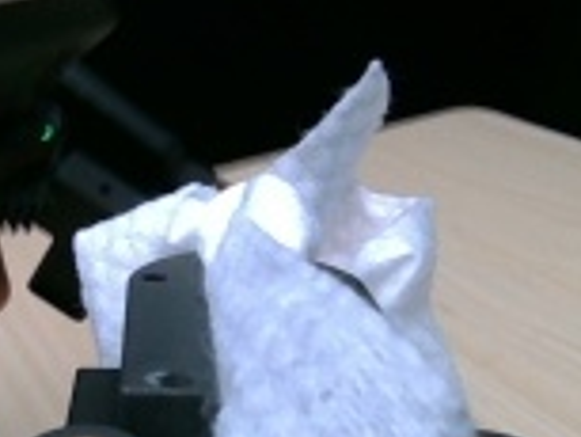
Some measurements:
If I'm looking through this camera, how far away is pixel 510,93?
1.47 m.
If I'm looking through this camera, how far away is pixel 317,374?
0.08 m.
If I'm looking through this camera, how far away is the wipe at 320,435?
0.07 m.
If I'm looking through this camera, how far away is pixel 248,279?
0.09 m.
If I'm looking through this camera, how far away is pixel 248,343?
0.08 m.
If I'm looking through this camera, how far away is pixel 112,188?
0.19 m.
